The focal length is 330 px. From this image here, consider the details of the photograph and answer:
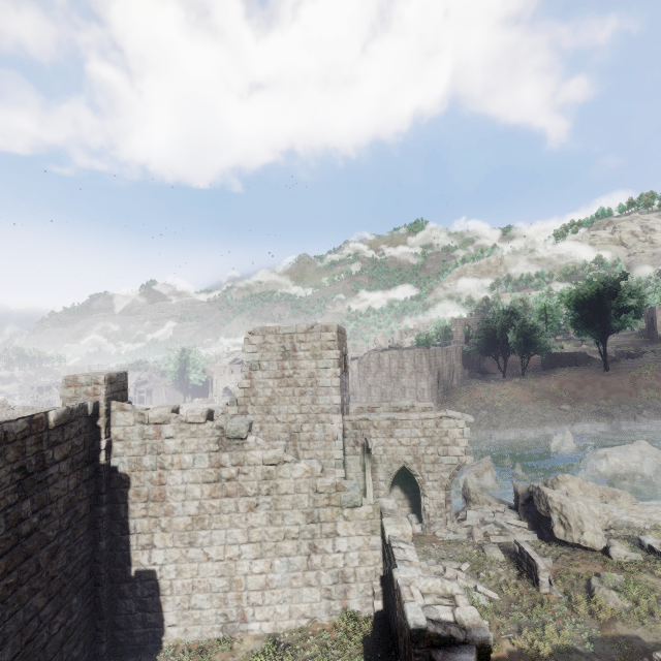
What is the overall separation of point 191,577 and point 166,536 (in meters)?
1.49

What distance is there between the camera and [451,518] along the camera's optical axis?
15.6 m

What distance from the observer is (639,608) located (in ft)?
30.7

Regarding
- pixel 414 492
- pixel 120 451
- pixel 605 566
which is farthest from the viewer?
pixel 414 492

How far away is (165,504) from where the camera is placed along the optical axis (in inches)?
408

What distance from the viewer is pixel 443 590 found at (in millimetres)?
6613

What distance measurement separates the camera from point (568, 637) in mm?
8875

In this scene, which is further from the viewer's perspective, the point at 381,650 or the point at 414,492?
the point at 414,492

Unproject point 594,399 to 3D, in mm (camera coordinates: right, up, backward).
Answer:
(30341, -7897, -38000)

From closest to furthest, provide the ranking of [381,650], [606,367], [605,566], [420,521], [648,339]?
[381,650], [605,566], [420,521], [606,367], [648,339]

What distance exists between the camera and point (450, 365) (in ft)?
160

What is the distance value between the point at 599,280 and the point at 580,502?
124 feet

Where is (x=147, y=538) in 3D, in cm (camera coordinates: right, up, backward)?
(-570, -647, -1028)

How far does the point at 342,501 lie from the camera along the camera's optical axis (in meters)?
10.5

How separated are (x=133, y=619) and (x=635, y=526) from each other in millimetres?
19437

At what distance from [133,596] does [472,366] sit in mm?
60717

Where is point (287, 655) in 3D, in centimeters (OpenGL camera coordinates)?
(-122, -925, -941)

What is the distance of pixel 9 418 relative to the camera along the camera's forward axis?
7969 mm

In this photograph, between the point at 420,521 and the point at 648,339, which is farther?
the point at 648,339

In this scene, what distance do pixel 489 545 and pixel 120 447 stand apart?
13.8 m

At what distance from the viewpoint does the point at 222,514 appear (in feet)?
34.1

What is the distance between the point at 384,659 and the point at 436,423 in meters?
8.90

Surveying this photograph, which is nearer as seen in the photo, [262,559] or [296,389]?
[262,559]
